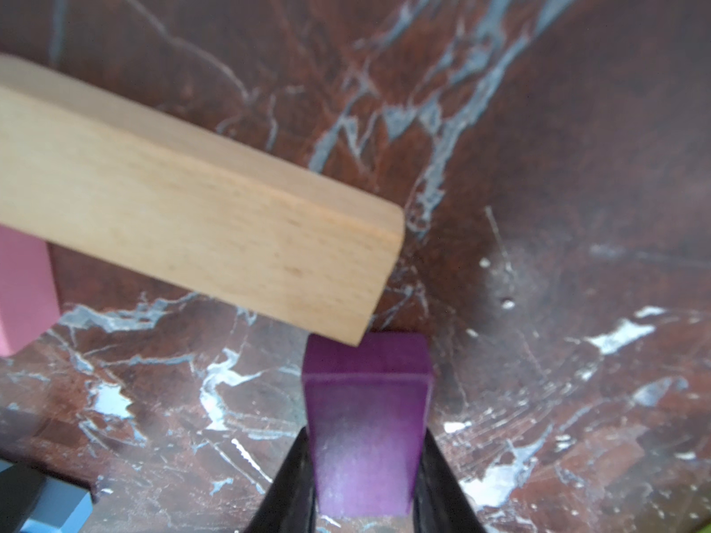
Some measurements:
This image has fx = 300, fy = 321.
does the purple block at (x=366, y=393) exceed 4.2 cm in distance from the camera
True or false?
True.
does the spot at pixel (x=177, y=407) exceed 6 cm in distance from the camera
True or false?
True.
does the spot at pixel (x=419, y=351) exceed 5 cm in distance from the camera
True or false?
True.
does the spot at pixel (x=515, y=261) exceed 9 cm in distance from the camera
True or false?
False.
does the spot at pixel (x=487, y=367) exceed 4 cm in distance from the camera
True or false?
True.
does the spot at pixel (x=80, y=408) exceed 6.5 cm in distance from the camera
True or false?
True.
